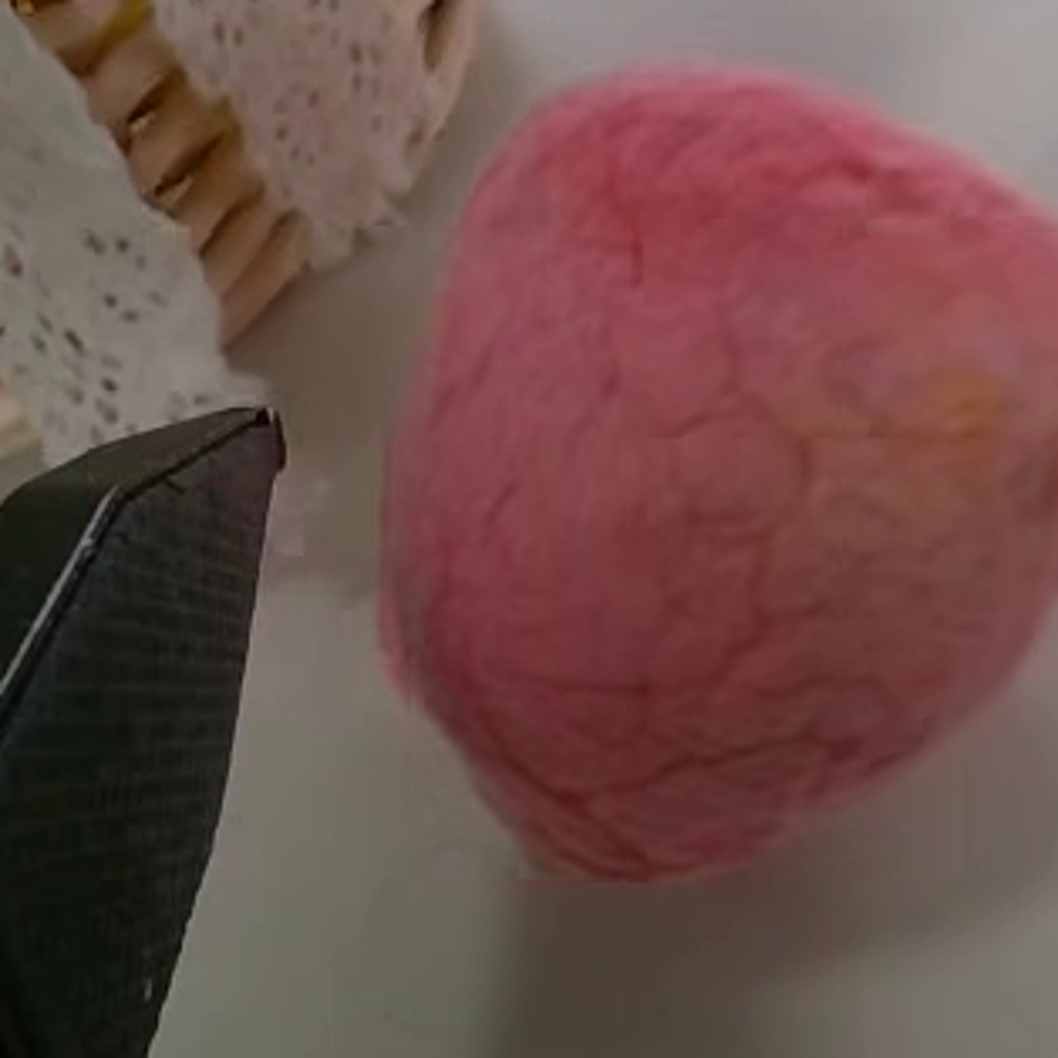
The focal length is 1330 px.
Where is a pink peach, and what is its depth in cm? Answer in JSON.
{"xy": [749, 463], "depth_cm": 8.5}
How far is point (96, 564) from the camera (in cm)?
7.0
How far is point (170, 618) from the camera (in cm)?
7.8
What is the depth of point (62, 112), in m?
0.107
